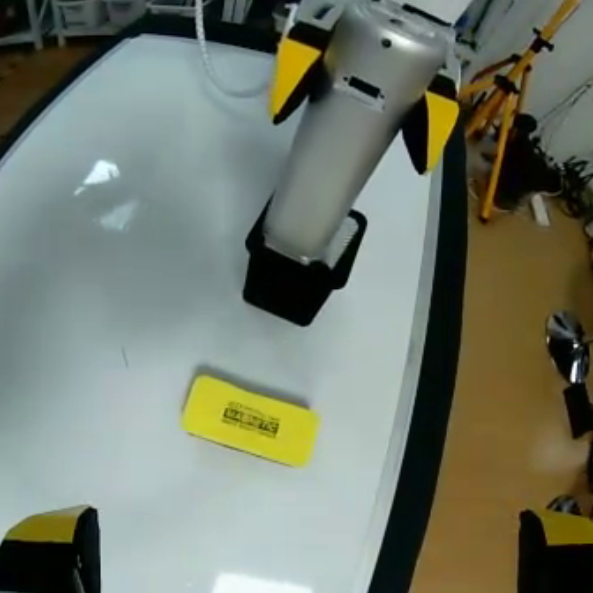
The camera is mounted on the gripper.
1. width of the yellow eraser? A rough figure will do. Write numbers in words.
Two inches.
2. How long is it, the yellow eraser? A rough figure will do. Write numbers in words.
Four inches.
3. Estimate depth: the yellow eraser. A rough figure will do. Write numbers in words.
Twelve inches.
